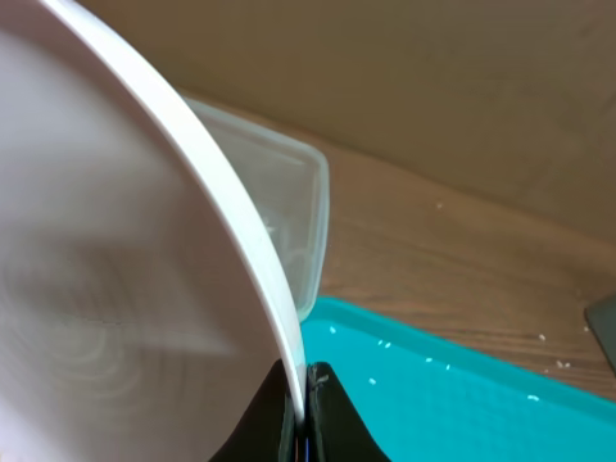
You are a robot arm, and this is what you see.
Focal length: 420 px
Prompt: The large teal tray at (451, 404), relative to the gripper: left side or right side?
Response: right

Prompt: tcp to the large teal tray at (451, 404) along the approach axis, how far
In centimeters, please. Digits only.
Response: 18.8

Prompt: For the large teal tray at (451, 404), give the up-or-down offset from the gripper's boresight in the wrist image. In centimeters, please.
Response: 22.2 down

